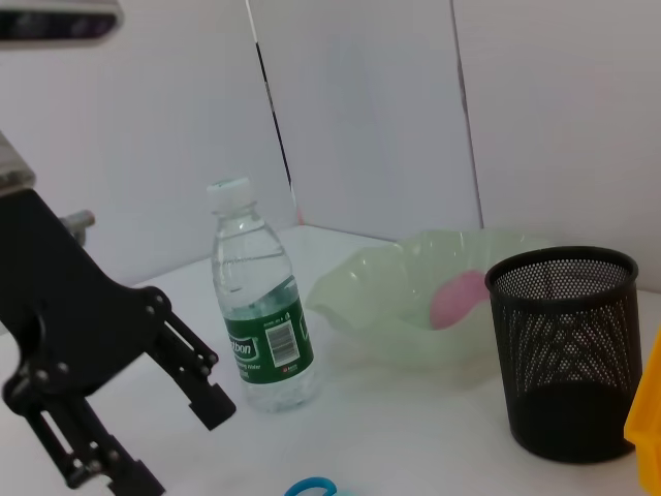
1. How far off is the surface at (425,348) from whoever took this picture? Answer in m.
Maybe 0.458 m.
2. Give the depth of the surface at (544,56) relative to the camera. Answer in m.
It's roughly 0.542 m from the lens.
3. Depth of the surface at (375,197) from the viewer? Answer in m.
It's about 0.821 m away.
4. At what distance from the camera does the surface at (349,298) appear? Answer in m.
I'd say 0.574 m.
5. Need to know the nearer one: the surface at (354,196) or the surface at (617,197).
The surface at (617,197) is in front.
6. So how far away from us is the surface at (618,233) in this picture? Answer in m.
Around 0.541 m.
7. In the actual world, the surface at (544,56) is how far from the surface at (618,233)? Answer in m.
Around 0.164 m.
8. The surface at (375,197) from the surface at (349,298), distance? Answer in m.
I get 0.274 m.
